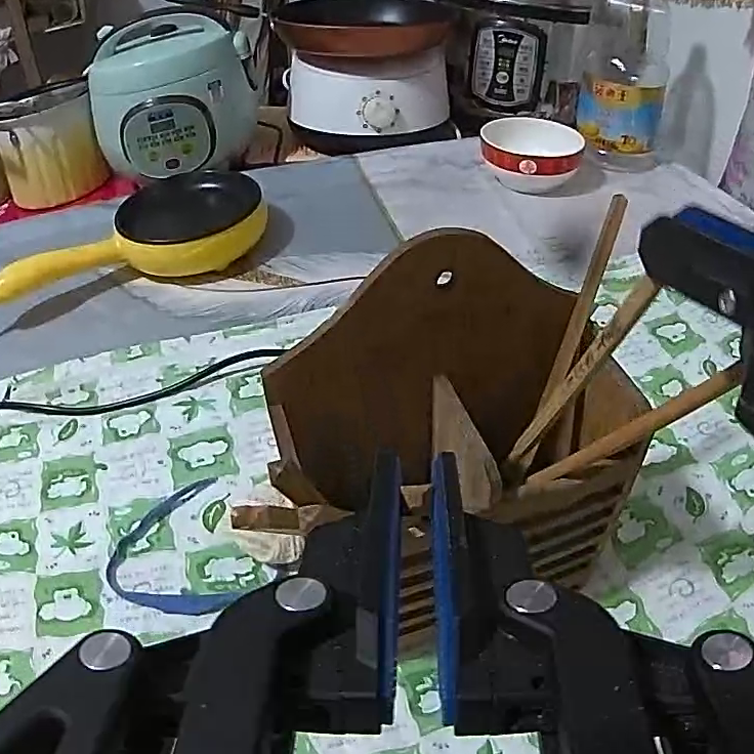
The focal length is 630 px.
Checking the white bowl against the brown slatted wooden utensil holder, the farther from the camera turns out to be the white bowl.
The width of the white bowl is 4.4 inches.
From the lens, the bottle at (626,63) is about 27.3 inches away.
